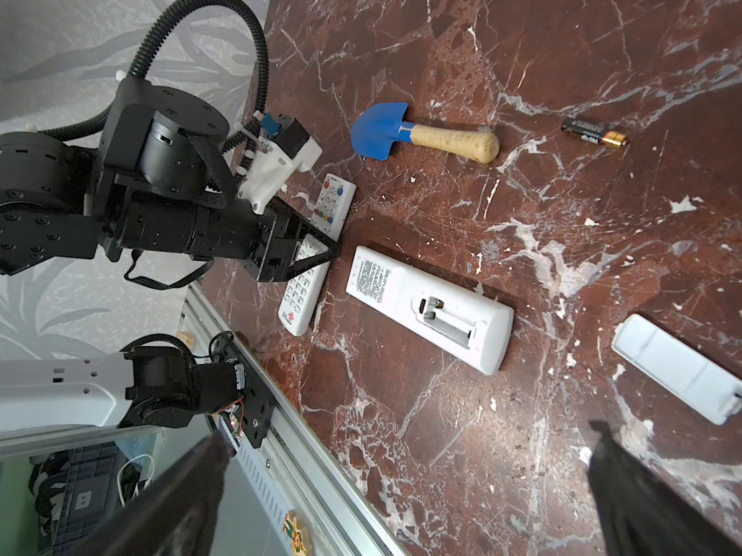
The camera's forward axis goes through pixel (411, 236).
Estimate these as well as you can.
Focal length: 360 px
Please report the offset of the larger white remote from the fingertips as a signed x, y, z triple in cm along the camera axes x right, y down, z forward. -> 2.4, -0.3, 21.3
